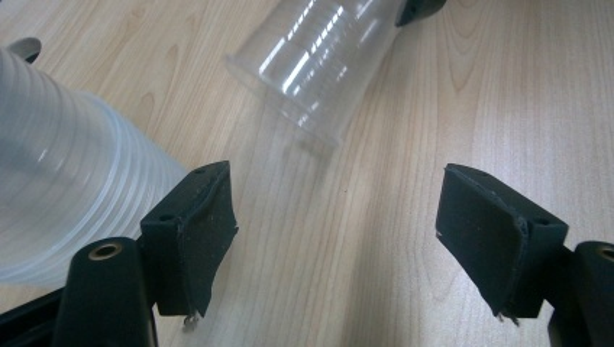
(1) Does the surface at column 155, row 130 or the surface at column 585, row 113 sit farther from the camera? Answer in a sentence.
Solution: Checking the surface at column 155, row 130 against the surface at column 585, row 113, the farther from the camera turns out to be the surface at column 155, row 130.
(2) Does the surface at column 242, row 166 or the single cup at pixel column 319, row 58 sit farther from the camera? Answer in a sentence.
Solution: Checking the surface at column 242, row 166 against the single cup at pixel column 319, row 58, the farther from the camera turns out to be the surface at column 242, row 166.
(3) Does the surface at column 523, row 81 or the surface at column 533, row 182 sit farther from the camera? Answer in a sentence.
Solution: Checking the surface at column 523, row 81 against the surface at column 533, row 182, the farther from the camera turns out to be the surface at column 523, row 81.
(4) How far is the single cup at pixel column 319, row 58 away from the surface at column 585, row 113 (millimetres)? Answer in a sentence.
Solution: The actual distance between the single cup at pixel column 319, row 58 and the surface at column 585, row 113 is close to 155mm.
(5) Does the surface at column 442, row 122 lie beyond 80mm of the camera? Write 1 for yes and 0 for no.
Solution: 1
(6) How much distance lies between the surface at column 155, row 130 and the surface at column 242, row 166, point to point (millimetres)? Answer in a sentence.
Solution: A string stretched from the surface at column 155, row 130 to the surface at column 242, row 166 would measure 78mm.
